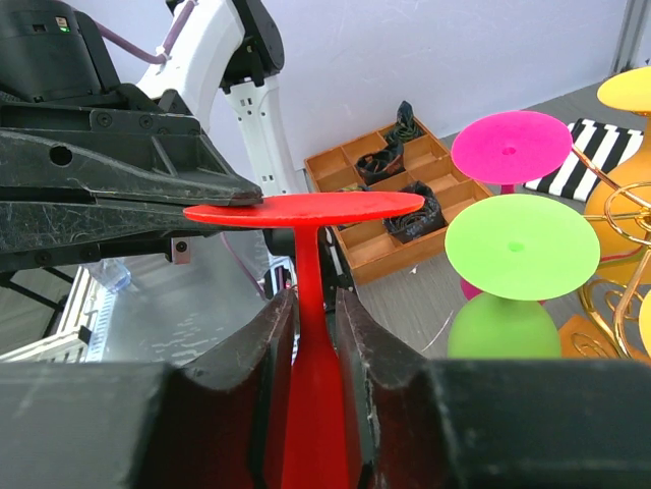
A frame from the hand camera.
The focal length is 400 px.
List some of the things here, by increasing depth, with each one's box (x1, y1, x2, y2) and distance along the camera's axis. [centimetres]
- wooden compartment box: [305, 121, 491, 284], 69.3 cm
- black and white striped cloth: [524, 119, 643, 202], 69.3 cm

